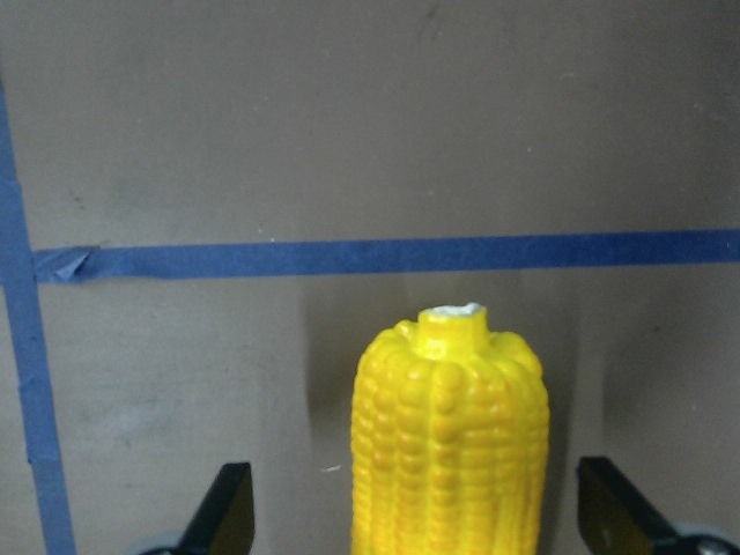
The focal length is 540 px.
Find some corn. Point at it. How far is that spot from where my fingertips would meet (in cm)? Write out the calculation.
Where the fingertips would meet: pixel (412, 472), depth ~ 16.0 cm
Corn: pixel (451, 413), depth ~ 12.2 cm
Forward = object depth - fingertip depth = 12.2 - 16.0 = -3.8 cm
Right of the fingertips ~ 0.6 cm
Down from the fingertips ~ -2.7 cm
Straight-line distance = sqrt(forward**2 + right**2 + down**2) = sqrt((-3.8)**2 + 0.6**2 + (-2.7)**2) = 4.7 cm
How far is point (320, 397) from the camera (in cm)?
16.7
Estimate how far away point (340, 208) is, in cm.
15.5
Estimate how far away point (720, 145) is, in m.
0.152
